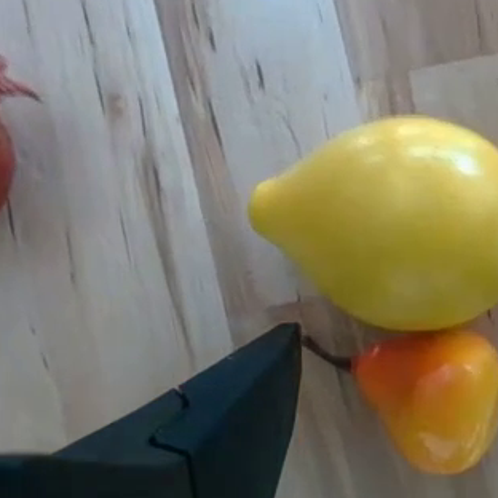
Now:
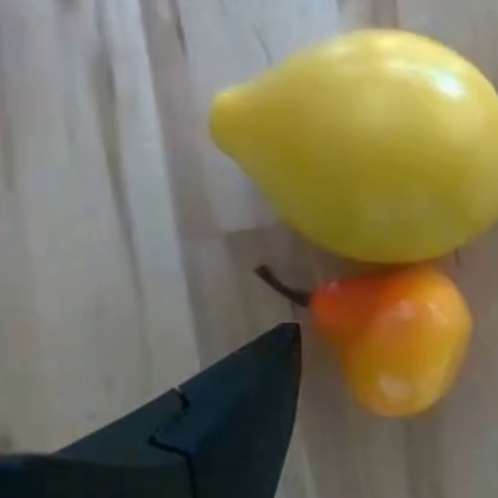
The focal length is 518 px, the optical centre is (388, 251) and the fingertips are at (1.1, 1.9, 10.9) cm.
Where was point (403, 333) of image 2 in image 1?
[445, 392]
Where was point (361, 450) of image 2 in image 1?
out of view
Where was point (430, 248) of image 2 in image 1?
[463, 313]
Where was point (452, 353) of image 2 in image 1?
[493, 409]
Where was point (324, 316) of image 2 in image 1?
[368, 380]
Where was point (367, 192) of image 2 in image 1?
[401, 268]
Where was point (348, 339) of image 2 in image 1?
[394, 402]
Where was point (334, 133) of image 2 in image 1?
[365, 218]
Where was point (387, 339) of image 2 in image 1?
[430, 399]
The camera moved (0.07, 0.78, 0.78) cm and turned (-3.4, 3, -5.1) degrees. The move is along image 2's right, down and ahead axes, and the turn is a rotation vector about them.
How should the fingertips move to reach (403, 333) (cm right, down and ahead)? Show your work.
Match in image 1: (445, 392)
Lens distortion: small
With the camera's turn undone = (445, 392) rotated by (3.4, -3, 5.1) degrees = (406, 362)
Parallax in y = 362 - 333 = 29 px
Pixels from centre = 362 - 251 = 111 px
Depth = (focal length · move down - pixels from centre · move ahead) / parallax = (518 · 0.78 - 111 · 0.78) / 29 = (404.04 - 86.58) / 29 = 317.46 / 29 = 10.9 cm
Right of the camera = (x - centre x) · depth / focal length = (403 - 388) · 10.9 / 518 = 0.3 cm
Down from the camera = (y - centre y) · depth / focal length = (333 - 251) · 10.9 / 518 = 1.7 cm
Offset = (right, down, depth) - fingertips = (0.3, 1.7, 10.9) - (1.1, 1.9, 10.9) = (-0.8, -0.2, 0.0) cm
Between the fingers? yes
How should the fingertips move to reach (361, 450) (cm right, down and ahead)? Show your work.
Match in image 1: out of view, so can't triangulate
Estimated depth ≈ 12.8 cm
Right of the camera = (x - centre x) · depth / focal length = (361 - 388) · 12.8 / 518 = -0.7 cm
Down from the camera = (y - centre y) · depth / focal length = (450 - 251) · 12.8 / 518 = 4.9 cm
Offset = (right, down, depth) - fingertips = (-0.7, 4.9, 12.8) - (1.1, 1.9, 10.9) = (-1.8, 3.0, 1.9) cm
Between the fingers? no
